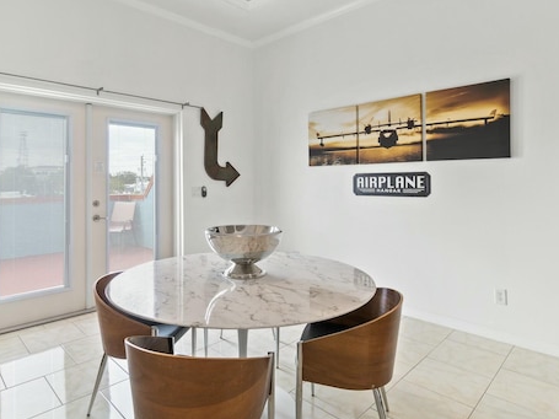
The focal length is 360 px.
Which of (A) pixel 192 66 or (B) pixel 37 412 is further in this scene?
(A) pixel 192 66

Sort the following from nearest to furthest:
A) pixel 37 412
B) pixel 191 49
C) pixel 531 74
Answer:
pixel 37 412, pixel 531 74, pixel 191 49

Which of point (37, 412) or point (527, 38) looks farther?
point (527, 38)

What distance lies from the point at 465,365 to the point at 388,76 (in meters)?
2.46

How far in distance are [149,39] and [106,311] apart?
2.94 m

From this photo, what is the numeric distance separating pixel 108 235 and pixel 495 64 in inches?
144

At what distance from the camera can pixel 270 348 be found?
2.78 meters

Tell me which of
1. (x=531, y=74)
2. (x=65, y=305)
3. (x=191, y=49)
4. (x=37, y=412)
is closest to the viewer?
(x=37, y=412)

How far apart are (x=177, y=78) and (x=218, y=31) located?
0.83m

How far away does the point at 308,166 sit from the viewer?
4076 mm

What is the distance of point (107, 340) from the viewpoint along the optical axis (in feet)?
5.64

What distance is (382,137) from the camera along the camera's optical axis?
3441 mm

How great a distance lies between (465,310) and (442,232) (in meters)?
0.65

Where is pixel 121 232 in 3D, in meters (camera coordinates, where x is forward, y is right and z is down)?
(3.58, -1.61, 0.23)

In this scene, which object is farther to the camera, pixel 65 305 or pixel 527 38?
pixel 65 305

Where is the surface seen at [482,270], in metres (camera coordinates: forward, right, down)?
(2.99, 1.61, 0.49)

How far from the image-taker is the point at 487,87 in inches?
112

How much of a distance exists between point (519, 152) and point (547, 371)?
1505mm

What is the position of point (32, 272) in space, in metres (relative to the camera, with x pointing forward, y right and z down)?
(3.05, -2.15, 0.54)

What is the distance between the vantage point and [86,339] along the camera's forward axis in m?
2.80

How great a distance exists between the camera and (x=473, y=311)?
3.05 meters

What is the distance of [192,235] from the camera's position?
4.00 m

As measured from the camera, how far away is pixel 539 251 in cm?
274
